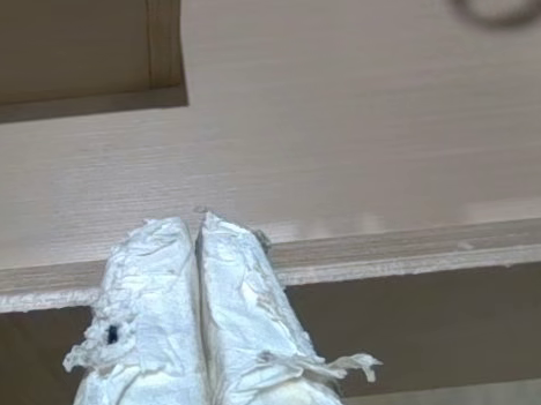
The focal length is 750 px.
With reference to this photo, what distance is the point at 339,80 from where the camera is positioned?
50.3 centimetres

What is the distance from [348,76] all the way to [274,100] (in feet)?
0.166

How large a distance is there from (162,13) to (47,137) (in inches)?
4.34

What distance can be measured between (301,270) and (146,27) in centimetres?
25.2

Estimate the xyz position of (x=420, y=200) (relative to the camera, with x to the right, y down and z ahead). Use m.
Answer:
(0.086, 0.000, 0.473)

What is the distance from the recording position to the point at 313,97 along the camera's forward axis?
1.626ft

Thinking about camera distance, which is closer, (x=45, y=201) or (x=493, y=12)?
(x=45, y=201)

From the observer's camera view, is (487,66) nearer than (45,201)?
No

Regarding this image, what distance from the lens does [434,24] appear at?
20.81 inches

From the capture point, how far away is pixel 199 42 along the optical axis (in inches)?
19.87

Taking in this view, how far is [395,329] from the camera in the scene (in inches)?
10.75

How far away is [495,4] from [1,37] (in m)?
0.323

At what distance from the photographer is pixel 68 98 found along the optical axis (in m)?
0.475

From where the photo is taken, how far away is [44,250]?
429 millimetres

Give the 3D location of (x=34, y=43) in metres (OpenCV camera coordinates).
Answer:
(-0.135, -0.091, 0.419)

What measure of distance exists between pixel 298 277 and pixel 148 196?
0.250 m

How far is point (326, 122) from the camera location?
0.489 metres

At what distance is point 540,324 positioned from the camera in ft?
0.971

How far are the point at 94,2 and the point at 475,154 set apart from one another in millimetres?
247

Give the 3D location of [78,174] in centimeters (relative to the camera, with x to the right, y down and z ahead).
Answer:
(-12.0, -1.8, 45.4)
